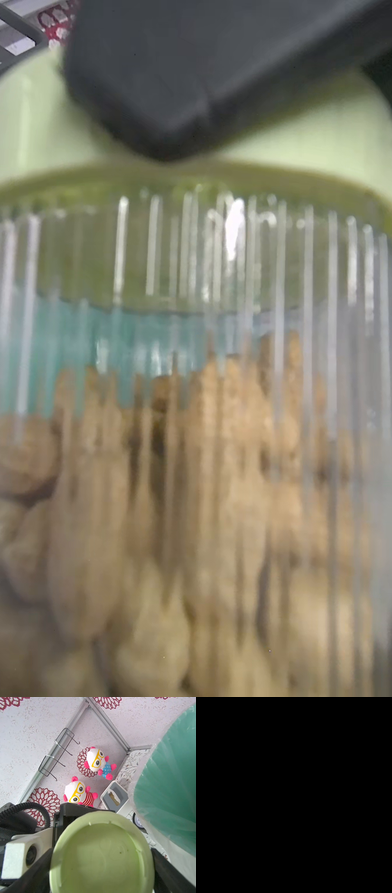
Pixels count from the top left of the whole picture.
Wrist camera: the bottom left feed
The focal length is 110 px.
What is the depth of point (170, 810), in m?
0.229
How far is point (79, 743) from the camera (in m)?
0.632
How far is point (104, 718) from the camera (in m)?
0.648
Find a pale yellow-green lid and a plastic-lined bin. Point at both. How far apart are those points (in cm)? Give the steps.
Pale yellow-green lid: pixel (102, 853), depth ≈ 8.4 cm
Plastic-lined bin: pixel (192, 773), depth ≈ 22.5 cm
Difference in the image plane ≈ 20.3 cm
Depth difference = 22.5 - 8.4 = 14.1 cm
Distance = sqrt(difference in the image plane^2 + depth difference^2) = sqrt(20.3^2 + 14.1^2) = 24.7 cm
